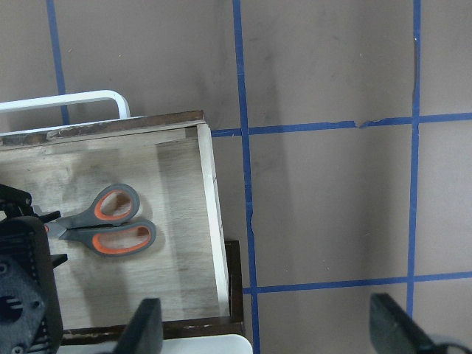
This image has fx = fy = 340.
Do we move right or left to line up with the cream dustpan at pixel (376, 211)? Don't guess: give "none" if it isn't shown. none
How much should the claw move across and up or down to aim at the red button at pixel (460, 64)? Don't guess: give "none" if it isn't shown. none
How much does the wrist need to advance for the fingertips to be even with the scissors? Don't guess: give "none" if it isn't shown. Measured along the approach axis, the fingertips are short of the scissors by 21.0 centimeters.
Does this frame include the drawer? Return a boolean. True
